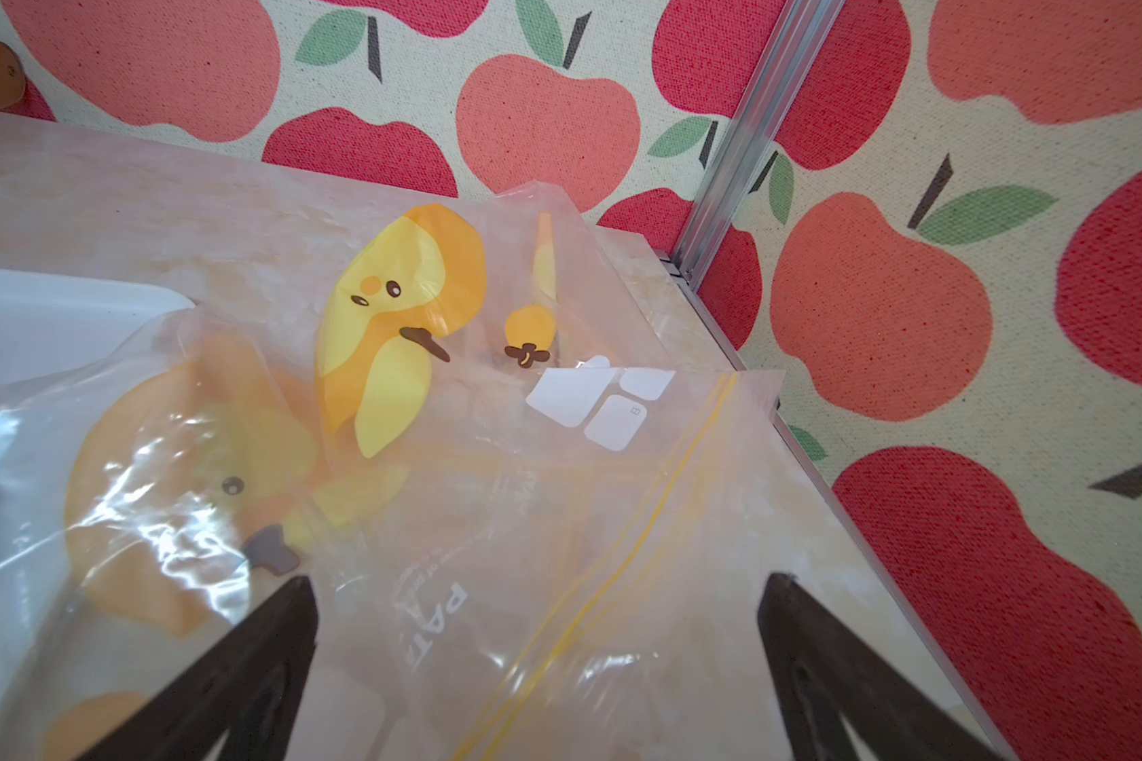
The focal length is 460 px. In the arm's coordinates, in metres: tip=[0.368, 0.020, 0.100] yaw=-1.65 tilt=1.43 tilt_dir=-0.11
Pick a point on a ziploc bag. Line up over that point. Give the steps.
Ziploc bag: pixel (514, 585)
Going straight down, the gripper lands at: (465, 753)
Offset right in the image ≈ 0.013 m
Offset up in the image ≈ 0.051 m
Image right, in the arm's axes = (cos(yaw), sin(yaw)) = (cos(-1.65), sin(-1.65)) = (-0.079, -0.997)
Image up, in the arm's axes = (-sin(yaw), cos(yaw)) = (0.997, -0.079)
Move = offset right * image right + offset up * image up = 0.013 * (-0.079, -0.997) + 0.051 * (0.997, -0.079) = (0.050, -0.017) m
New position = tip + move = (0.368, 0.020) + (0.050, -0.017) = (0.418, 0.003) m
Distance to move = sqrt(0.050^2 + (-0.017)^2) = 0.053 m
Lined up before the move (within 0.02 m)? 0.053 >= 0.02, so no
